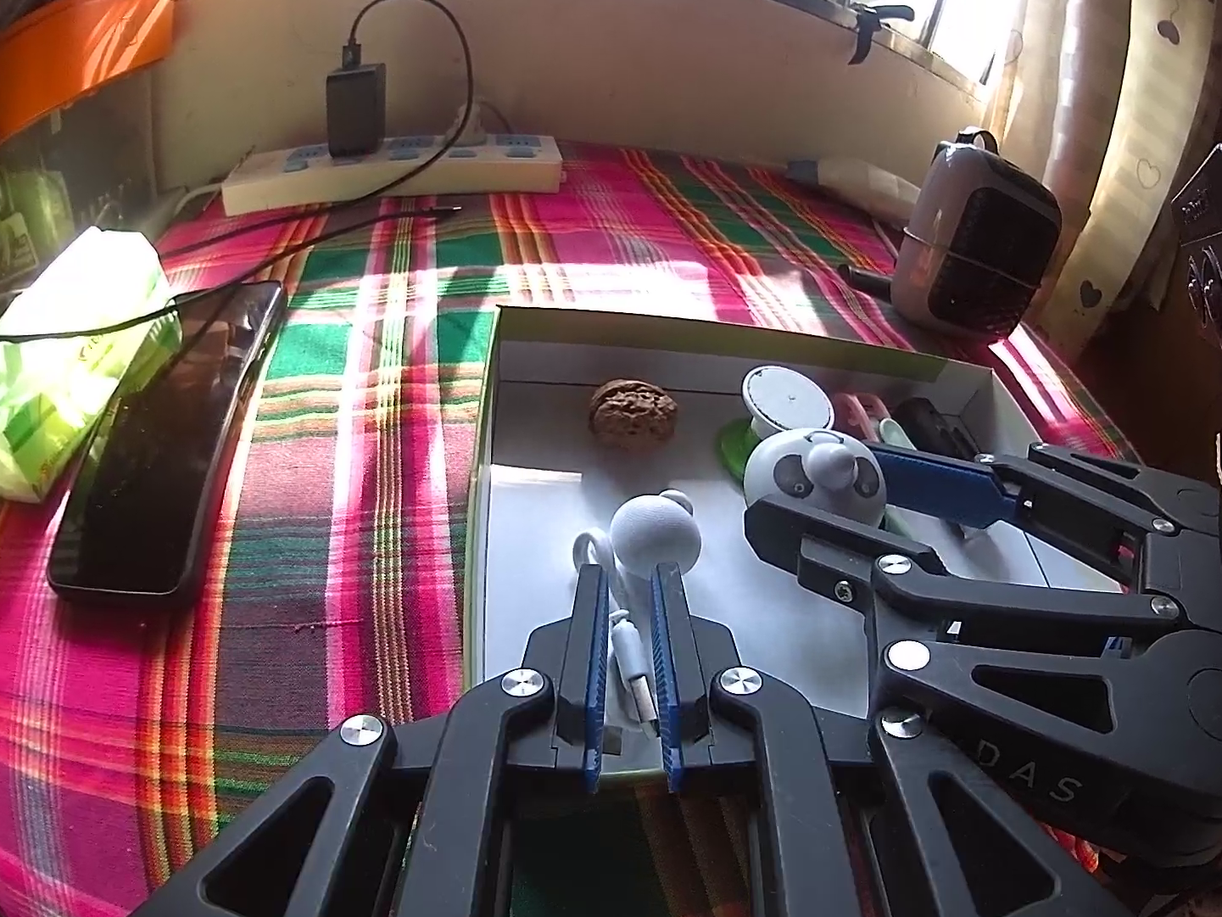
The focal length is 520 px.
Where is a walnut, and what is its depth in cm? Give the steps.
Position in the image: (633, 413)
Edge pixels: (588, 414), (677, 414)
Apparent size = 677 − 588 = 89 px
Actual size ≈ 2.9 cm
Distance = focal length × actual size / apparent size = 520 × 2.9 / 89 = 16.9 cm
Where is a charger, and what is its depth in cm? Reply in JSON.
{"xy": [355, 110], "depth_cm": 26.8}
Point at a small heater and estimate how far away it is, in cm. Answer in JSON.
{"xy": [975, 243], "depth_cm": 25.3}
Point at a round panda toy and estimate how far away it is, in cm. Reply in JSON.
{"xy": [814, 477], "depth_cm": 13.7}
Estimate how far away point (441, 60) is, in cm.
33.9
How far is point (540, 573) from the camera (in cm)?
14.6
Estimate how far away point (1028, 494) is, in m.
0.12
